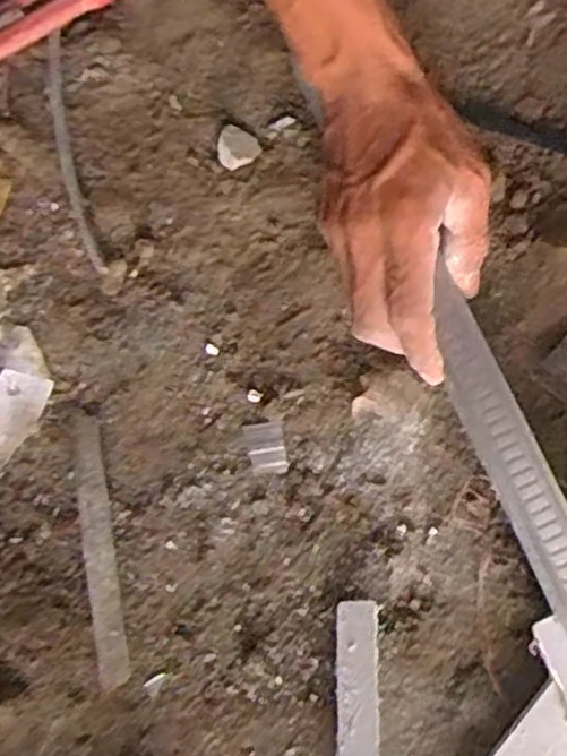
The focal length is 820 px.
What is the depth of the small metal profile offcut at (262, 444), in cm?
43.3
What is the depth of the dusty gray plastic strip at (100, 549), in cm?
41.8
